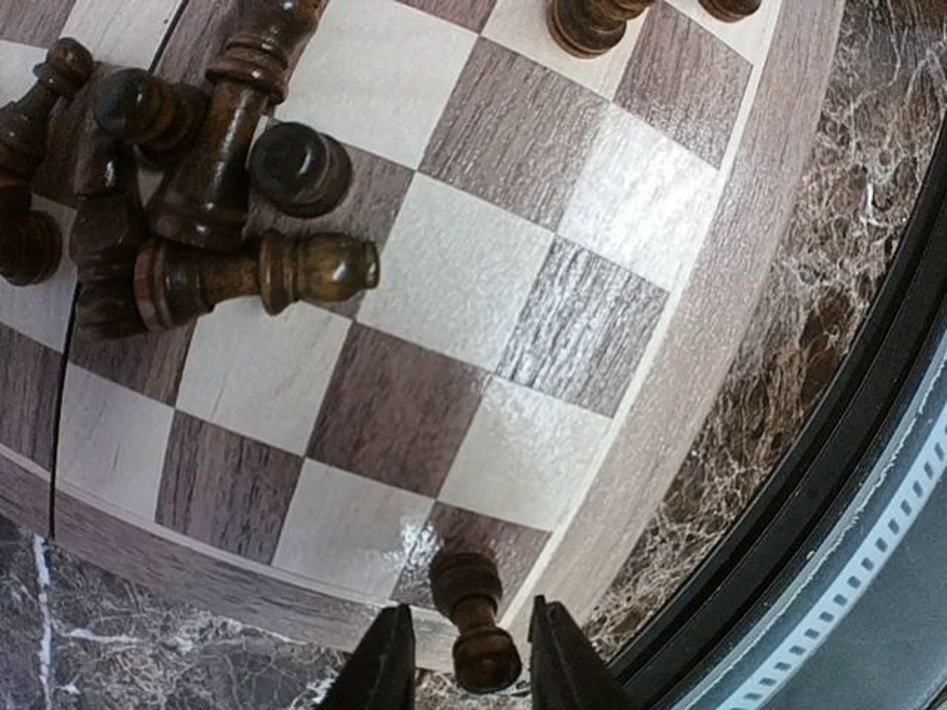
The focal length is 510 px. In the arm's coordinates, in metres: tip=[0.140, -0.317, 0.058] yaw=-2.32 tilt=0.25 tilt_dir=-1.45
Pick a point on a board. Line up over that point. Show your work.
Board: pixel (446, 266)
Spot straight below the gripper: (473, 626)
Offset right in the image: about -0.002 m
Offset up in the image: about 0.069 m
Image right, in the arm's axes = (cos(yaw), sin(yaw)) = (cos(-2.32), sin(-2.32)) = (-0.681, -0.732)
Image up, in the arm's axes = (-sin(yaw), cos(yaw)) = (0.732, -0.681)
Move = offset right * image right + offset up * image up = -0.002 * (-0.681, -0.732) + 0.069 * (0.732, -0.681) = (0.052, -0.046) m
Goal = tip + move = (0.140, -0.317) + (0.052, -0.046) = (0.192, -0.363) m
Length of the move = sqrt(0.052^2 + (-0.046)^2) = 0.069 m
Lined up already (within 0.02 m)? 0.069 >= 0.02, so no
